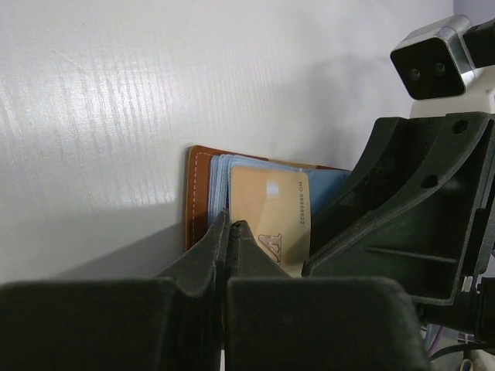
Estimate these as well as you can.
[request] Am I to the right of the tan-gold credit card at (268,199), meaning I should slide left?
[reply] No
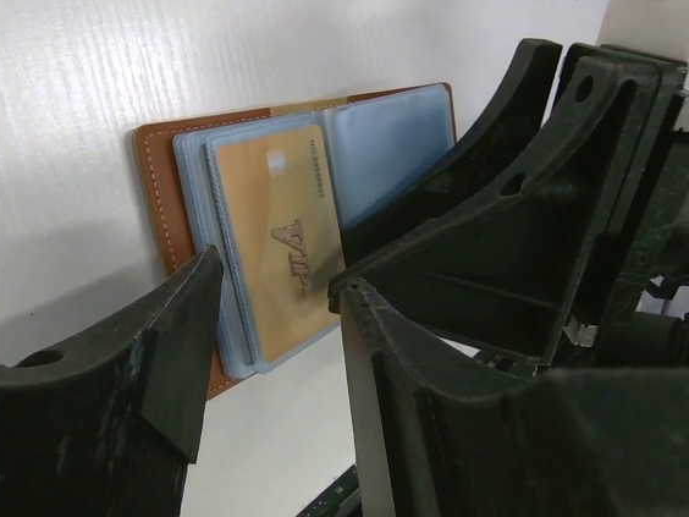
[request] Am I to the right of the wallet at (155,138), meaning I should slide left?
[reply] Yes
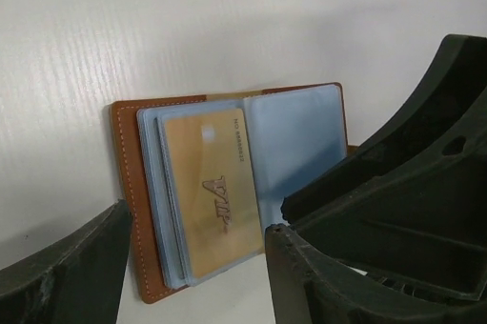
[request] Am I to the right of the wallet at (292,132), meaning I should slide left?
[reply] No
